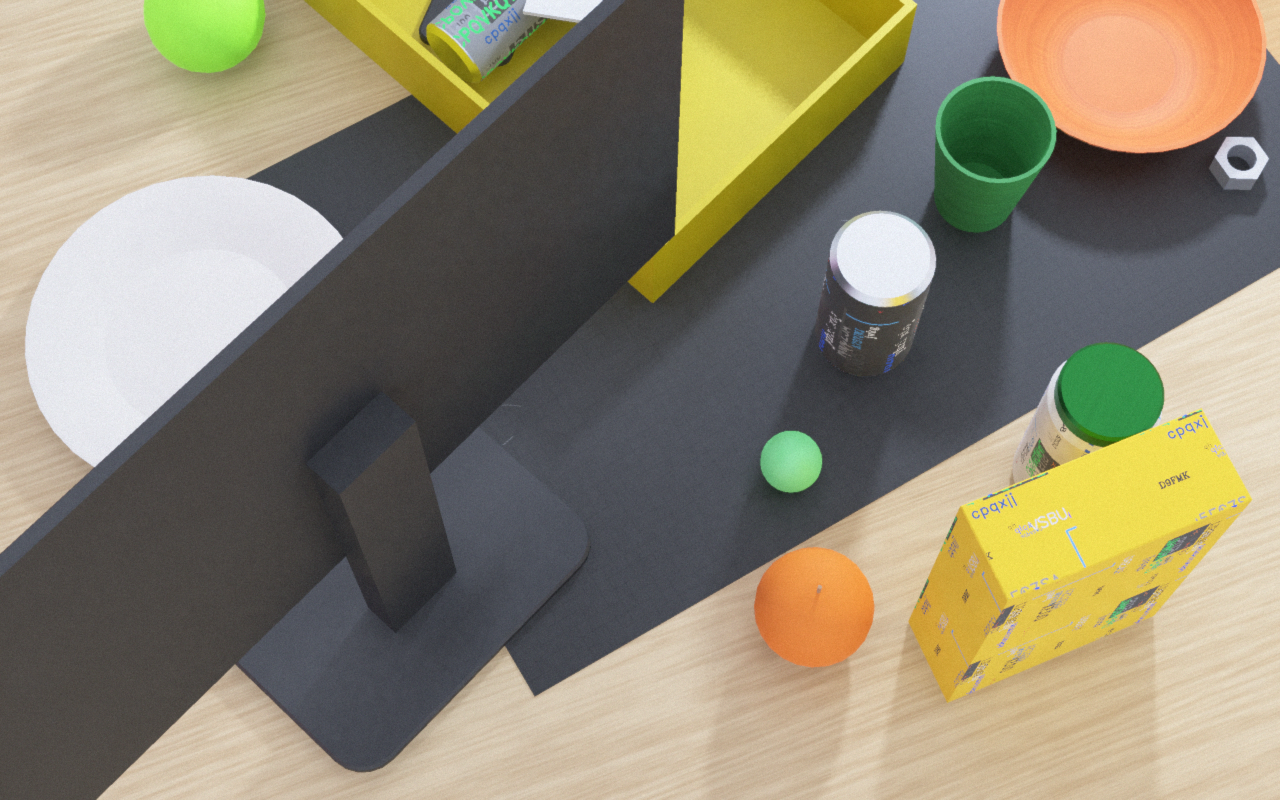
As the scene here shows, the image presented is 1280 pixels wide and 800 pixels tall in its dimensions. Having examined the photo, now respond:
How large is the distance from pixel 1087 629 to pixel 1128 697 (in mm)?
69

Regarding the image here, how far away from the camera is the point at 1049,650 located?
1.299 m

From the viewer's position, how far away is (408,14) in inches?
59.09

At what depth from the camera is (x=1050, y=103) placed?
1.463 meters

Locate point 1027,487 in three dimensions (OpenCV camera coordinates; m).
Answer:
(0.209, 0.047, 1.129)

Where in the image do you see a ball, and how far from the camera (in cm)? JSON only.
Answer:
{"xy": [791, 461], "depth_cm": 133.9}

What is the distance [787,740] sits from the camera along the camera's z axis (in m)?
1.313

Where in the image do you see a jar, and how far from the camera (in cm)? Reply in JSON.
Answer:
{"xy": [1090, 407], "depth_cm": 123.4}

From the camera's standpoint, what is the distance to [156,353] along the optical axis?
1.403 meters

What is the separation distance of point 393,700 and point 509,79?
17.81 inches

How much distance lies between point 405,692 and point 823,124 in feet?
1.576

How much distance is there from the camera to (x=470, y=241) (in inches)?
41.59

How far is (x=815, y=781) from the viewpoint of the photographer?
1.303 meters

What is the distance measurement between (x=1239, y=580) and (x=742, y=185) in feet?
1.354

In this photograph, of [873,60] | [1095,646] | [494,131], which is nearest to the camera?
[494,131]

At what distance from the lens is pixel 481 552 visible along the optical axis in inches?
52.99

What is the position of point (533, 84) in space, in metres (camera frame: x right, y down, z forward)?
(-0.050, -0.148, 0.986)

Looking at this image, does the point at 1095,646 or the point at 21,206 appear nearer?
the point at 1095,646

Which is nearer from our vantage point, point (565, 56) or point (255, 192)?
point (565, 56)
